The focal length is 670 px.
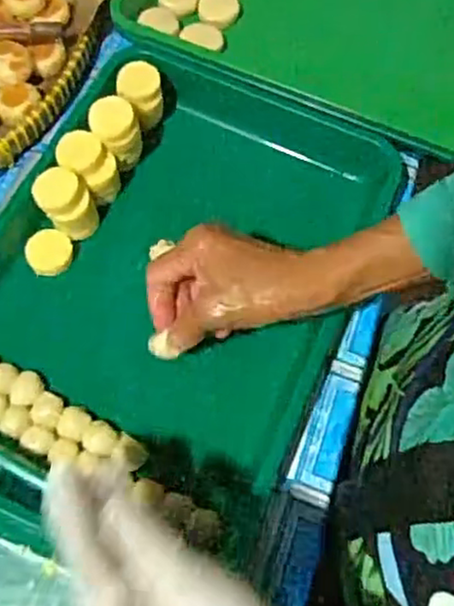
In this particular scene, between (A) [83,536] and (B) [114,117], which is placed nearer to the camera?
(A) [83,536]

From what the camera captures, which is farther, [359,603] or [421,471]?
[359,603]

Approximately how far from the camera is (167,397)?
0.521m

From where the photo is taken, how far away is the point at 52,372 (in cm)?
51.8

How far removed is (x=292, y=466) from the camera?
0.509 metres

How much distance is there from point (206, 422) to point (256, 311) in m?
0.131

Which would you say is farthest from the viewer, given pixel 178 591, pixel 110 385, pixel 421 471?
pixel 110 385

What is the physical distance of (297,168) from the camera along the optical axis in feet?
1.921

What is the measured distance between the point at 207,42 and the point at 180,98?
71mm

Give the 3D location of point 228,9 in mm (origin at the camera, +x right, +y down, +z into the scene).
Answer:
(2, -278, 607)

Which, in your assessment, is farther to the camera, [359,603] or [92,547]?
[359,603]

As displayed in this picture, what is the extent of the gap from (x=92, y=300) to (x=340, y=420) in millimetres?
215

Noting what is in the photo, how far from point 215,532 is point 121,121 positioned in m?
0.312

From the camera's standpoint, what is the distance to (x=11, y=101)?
0.584 meters

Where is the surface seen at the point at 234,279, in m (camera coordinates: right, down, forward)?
(0.004, -0.016, 0.418)

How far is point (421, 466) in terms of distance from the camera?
361mm

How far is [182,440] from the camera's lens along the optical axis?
0.507 meters

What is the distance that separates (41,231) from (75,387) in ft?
0.422

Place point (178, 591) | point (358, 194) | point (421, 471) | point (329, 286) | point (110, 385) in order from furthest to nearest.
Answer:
point (358, 194) → point (110, 385) → point (329, 286) → point (421, 471) → point (178, 591)

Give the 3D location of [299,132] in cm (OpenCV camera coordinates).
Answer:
(6.2, -14.7, 56.7)

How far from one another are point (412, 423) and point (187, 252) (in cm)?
16.7

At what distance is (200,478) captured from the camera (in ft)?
1.634

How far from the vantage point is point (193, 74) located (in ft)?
1.852
